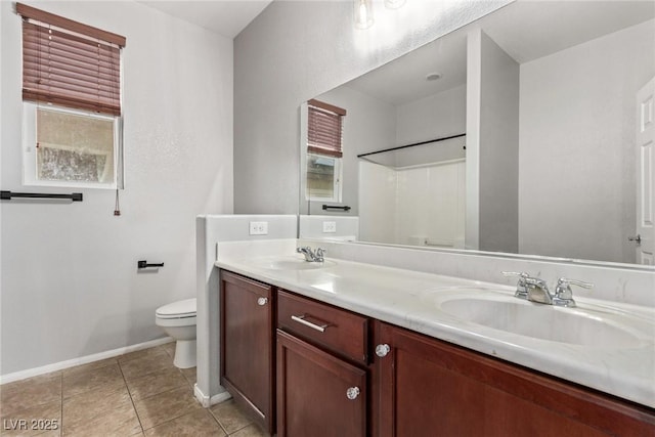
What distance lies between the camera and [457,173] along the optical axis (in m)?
1.36

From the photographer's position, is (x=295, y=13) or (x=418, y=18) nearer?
(x=418, y=18)

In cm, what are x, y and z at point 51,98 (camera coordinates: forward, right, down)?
(217, -191, -83)

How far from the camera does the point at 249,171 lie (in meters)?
2.83

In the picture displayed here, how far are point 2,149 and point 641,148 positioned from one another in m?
3.22

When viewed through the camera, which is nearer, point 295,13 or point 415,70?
point 415,70

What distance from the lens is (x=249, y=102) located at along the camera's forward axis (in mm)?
2832

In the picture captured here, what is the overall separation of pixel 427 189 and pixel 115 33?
2.64 metres

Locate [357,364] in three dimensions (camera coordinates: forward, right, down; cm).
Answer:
(96, 9, 45)

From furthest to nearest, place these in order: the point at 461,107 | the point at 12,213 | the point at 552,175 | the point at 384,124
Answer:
1. the point at 12,213
2. the point at 384,124
3. the point at 461,107
4. the point at 552,175

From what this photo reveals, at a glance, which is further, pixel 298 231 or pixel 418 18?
pixel 298 231

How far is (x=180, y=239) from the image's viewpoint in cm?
274

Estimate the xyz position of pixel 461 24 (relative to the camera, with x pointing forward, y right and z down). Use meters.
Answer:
(1.35, 0.58, -0.84)

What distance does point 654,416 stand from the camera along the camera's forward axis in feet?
1.59

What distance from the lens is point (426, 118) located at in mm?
1481

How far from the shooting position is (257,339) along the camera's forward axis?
4.80 feet

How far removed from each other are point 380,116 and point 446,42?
0.45m

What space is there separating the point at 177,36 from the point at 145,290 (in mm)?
2181

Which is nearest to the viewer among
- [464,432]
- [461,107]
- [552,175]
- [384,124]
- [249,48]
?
[464,432]

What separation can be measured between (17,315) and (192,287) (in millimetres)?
1122

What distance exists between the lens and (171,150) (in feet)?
8.82

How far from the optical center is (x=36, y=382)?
205 centimetres

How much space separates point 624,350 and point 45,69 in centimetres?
322
